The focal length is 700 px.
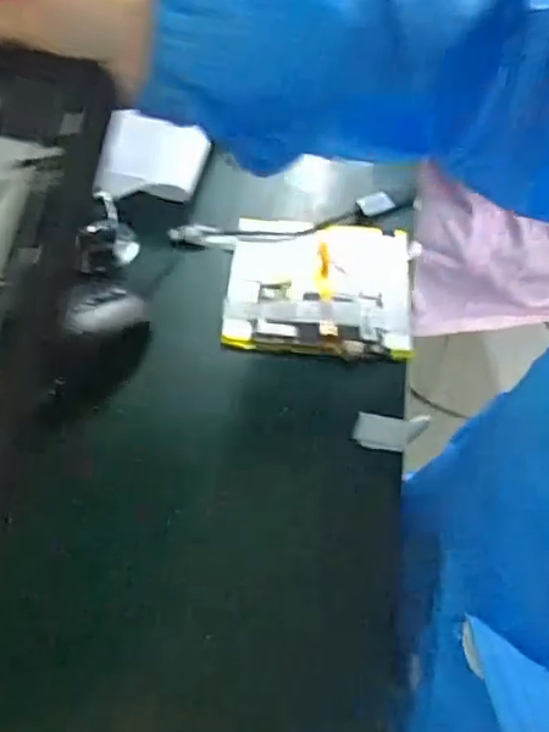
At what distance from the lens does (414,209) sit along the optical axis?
0.57 meters

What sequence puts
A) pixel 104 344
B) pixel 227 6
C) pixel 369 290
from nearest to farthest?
1. pixel 227 6
2. pixel 104 344
3. pixel 369 290

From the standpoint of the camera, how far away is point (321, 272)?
1.700ft

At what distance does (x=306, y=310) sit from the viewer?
0.49 m

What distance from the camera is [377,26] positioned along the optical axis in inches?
13.05

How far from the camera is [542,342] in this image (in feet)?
4.05

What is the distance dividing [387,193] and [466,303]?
19.82 inches

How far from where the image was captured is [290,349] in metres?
0.48

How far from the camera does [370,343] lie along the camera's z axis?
0.48m

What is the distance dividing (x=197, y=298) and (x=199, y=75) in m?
0.21

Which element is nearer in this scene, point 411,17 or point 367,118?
point 411,17

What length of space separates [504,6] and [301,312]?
9.03 inches

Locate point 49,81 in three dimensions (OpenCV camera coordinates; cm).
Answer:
(-10.1, -12.9, 31.6)

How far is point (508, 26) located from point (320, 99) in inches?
3.97

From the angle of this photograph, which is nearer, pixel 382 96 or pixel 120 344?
pixel 382 96

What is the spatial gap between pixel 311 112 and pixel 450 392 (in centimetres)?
94.9

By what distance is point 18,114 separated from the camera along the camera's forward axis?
0.32 m

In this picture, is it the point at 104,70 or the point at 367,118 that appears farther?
the point at 367,118

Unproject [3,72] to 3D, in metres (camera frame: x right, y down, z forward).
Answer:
(-0.119, -0.130, 0.310)

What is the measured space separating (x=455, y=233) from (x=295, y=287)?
0.43m

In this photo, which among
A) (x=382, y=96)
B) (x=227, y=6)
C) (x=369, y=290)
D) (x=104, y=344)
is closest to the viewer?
(x=227, y=6)

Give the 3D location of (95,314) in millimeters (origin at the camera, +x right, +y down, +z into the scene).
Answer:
(-116, -35, 462)

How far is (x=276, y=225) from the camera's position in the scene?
0.55 metres
